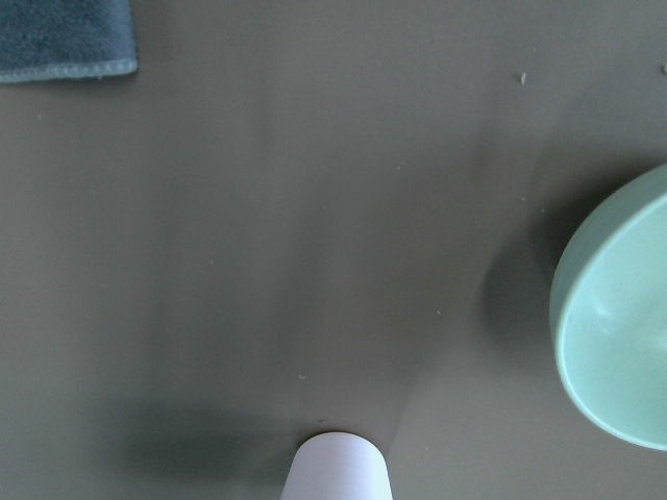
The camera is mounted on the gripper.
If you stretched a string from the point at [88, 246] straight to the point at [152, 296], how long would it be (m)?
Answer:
0.041 metres
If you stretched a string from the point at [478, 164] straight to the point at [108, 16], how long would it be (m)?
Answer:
0.164 metres
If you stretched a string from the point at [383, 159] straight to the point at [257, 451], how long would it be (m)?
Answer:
0.205 metres
